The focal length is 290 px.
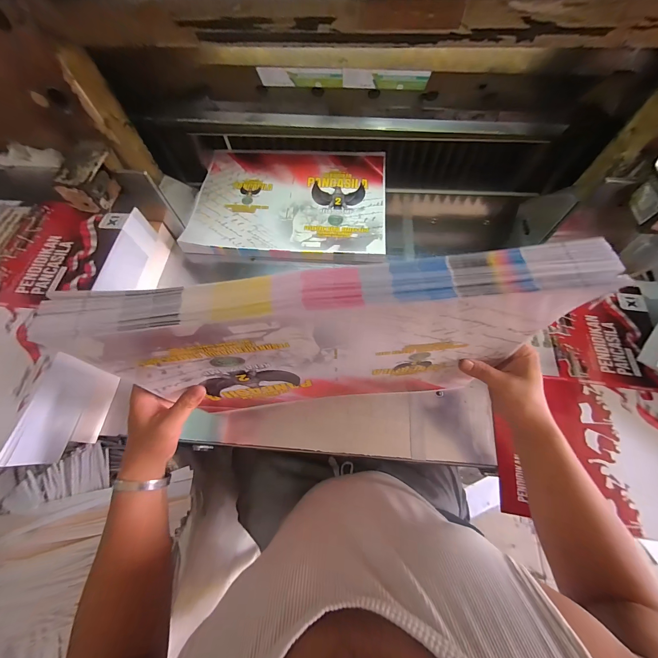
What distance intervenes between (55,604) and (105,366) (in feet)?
1.427

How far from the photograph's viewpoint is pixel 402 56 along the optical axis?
0.416 m

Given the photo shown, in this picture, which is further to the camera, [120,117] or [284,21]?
[120,117]

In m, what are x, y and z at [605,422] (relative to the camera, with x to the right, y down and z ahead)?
(0.434, 0.146, 0.448)

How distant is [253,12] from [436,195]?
619 mm

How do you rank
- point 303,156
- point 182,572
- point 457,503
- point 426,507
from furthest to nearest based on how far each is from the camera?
point 303,156, point 457,503, point 182,572, point 426,507

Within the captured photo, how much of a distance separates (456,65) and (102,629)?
0.818 metres

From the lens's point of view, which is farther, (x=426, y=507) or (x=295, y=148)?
(x=295, y=148)

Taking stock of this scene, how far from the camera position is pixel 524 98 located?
0.478m

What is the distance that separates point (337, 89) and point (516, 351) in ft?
1.640

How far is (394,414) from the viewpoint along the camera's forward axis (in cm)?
48.8

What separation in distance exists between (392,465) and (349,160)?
700 mm

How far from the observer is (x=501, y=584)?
8.25 inches

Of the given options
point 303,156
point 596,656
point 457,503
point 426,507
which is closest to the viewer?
point 596,656

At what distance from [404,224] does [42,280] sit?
0.671 metres

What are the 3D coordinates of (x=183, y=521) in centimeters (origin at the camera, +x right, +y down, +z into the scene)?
(-24.6, 32.5, 48.1)

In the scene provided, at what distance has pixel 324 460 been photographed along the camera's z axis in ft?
1.945

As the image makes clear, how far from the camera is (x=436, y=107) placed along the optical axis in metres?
0.506

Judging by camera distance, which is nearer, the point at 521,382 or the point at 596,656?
the point at 596,656

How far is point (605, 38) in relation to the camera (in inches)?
13.01

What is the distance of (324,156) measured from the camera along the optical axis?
0.725 metres

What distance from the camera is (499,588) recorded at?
0.206m

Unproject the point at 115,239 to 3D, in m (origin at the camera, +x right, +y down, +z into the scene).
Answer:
(-0.360, -0.152, 0.481)
